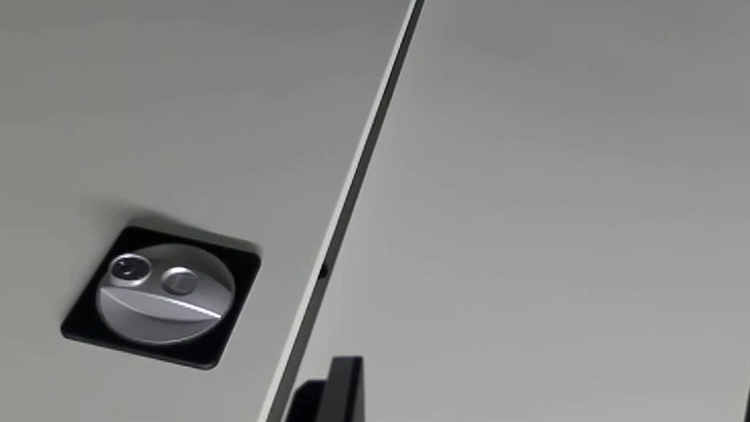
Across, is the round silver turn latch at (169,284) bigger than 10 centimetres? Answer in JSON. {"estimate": false}
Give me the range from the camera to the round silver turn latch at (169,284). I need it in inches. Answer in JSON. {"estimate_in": 16.0}
